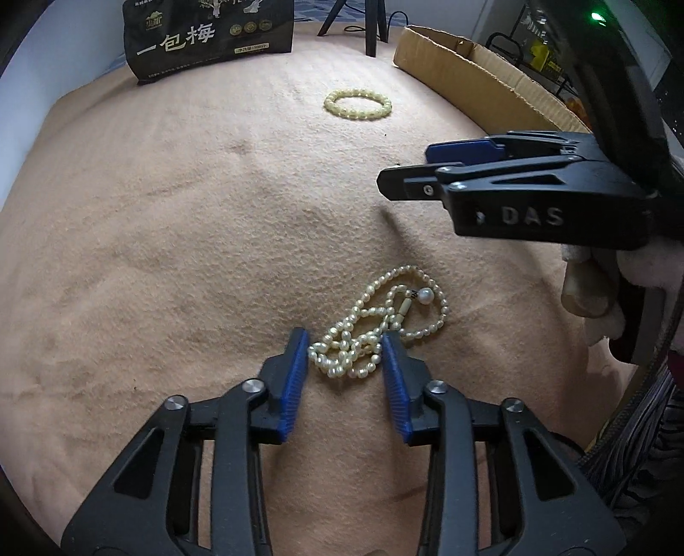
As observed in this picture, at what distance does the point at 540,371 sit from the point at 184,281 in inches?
8.42

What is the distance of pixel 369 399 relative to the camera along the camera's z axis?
0.357ft

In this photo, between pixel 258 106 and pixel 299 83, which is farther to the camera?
pixel 299 83

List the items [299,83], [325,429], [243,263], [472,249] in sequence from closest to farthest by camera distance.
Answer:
[325,429] < [243,263] < [472,249] < [299,83]

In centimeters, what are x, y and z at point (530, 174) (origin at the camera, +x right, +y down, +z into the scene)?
(6.5, -3.3, 7.0)

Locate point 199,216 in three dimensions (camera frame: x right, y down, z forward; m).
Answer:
(-0.084, -0.031, 0.135)

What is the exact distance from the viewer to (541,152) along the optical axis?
10.5 centimetres

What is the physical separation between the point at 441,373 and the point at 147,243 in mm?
177

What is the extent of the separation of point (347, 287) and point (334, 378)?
0.045 m

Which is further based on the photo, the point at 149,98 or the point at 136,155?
the point at 149,98

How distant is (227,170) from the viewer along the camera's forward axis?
0.152 metres

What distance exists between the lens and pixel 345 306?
0.126 m

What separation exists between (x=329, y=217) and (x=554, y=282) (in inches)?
6.79

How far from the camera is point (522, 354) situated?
0.125 meters

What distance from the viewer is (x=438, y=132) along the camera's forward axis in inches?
7.92

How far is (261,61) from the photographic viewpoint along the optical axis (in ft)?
0.790

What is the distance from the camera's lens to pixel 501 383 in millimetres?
117
